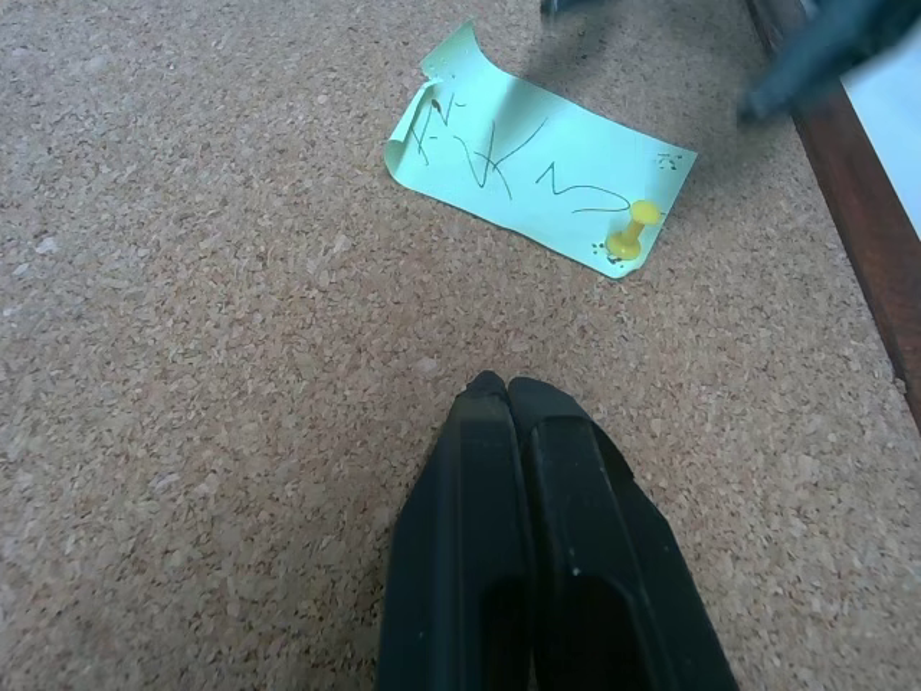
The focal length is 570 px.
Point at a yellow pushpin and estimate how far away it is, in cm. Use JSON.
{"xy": [622, 244], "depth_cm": 12.9}
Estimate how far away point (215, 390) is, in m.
0.10
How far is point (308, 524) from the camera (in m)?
0.09
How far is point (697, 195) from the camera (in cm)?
14.1
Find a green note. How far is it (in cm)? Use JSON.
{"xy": [484, 143], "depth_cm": 14.4}
